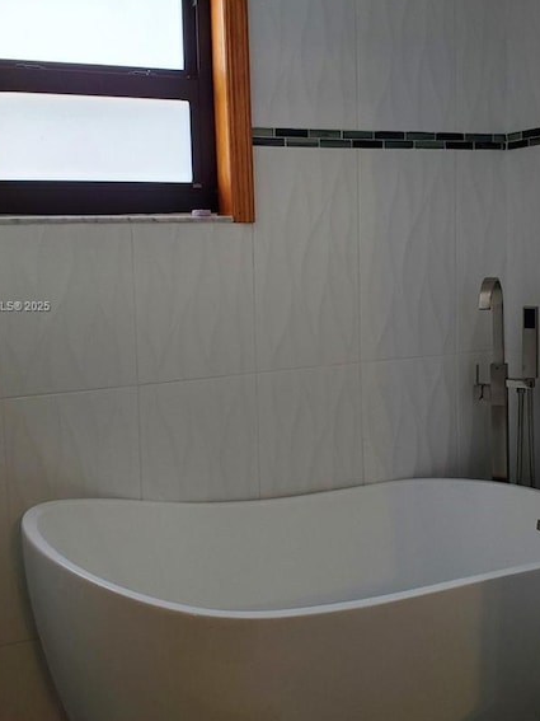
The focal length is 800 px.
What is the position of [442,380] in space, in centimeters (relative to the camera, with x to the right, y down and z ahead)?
(61, 7, 283)

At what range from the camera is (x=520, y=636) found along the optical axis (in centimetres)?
197

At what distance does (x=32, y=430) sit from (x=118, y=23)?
126cm

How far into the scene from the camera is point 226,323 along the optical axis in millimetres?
2508

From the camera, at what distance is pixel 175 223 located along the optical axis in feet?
7.91

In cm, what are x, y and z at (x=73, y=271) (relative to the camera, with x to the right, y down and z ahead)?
(-57, -26, 232)

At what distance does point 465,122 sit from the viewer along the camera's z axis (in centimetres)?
275

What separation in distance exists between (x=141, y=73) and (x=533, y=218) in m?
1.40

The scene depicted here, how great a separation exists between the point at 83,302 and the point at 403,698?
135 cm

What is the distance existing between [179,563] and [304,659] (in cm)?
78

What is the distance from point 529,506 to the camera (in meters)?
2.51

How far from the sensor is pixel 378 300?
270 cm

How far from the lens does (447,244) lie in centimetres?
278

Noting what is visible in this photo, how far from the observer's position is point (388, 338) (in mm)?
2732

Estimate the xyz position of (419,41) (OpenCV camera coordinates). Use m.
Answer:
(0.51, -1.09, 2.64)

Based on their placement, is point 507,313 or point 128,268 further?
point 507,313

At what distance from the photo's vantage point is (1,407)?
2.29 m

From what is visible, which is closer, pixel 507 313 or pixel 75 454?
pixel 75 454

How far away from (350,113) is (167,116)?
0.60m

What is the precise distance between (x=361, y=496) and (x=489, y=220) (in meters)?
1.08
